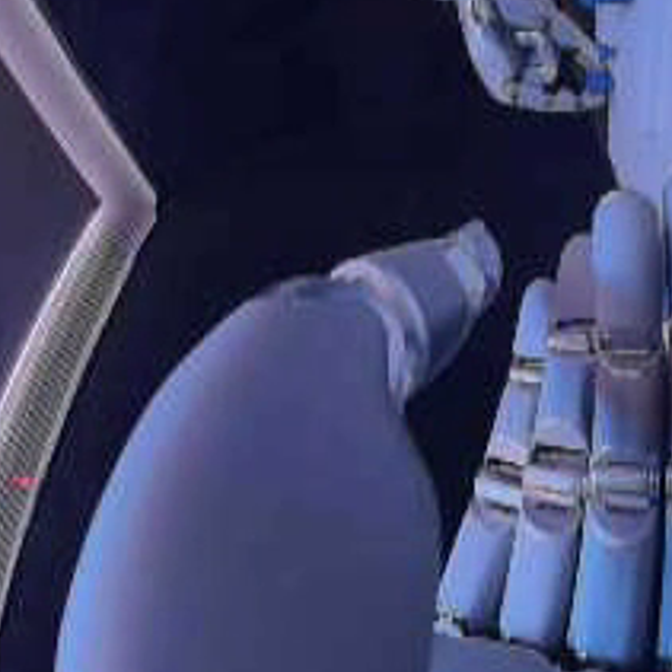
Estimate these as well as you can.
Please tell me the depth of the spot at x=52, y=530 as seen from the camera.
It's about 112 cm away.
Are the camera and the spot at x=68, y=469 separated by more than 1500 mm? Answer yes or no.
no
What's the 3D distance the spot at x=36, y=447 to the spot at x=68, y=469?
I'd say 15 cm.
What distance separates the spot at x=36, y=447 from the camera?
122 cm.
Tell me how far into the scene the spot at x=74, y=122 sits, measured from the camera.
The depth is 169 cm.
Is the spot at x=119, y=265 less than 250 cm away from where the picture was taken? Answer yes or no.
yes
